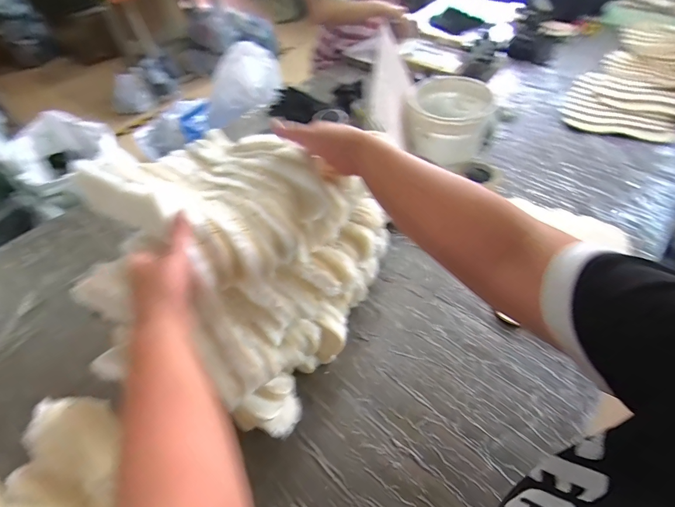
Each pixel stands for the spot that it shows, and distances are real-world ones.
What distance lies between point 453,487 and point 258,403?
32.0 centimetres

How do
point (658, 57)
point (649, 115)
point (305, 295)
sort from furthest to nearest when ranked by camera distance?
point (658, 57)
point (649, 115)
point (305, 295)

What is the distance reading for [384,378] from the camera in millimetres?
618

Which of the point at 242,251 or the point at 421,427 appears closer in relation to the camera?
the point at 242,251

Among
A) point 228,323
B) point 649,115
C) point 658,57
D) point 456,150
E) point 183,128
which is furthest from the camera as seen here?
point 183,128

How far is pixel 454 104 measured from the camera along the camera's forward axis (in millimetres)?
898

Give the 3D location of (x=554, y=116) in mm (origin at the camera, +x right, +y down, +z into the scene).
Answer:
(695, -439, 1078)

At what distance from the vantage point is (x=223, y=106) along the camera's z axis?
1.609m

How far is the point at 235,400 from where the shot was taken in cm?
41.8

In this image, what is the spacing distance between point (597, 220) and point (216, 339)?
35.05 inches

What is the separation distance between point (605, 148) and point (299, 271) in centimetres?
103.5

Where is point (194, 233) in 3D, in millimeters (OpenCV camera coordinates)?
(-162, -23, 381)

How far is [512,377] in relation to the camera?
0.605 m

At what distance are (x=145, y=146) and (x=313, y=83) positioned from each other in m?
1.061

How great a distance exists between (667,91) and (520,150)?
1.750 ft

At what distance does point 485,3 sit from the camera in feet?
4.843

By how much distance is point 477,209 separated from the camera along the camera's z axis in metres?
0.326

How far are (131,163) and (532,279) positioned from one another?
1432 millimetres

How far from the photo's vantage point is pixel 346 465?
21.06 inches

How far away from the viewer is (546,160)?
0.979 meters

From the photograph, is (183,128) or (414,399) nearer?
(414,399)

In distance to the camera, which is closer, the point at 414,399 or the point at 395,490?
the point at 395,490

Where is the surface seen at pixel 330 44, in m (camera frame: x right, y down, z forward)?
(-0.029, -0.893, 1.435)
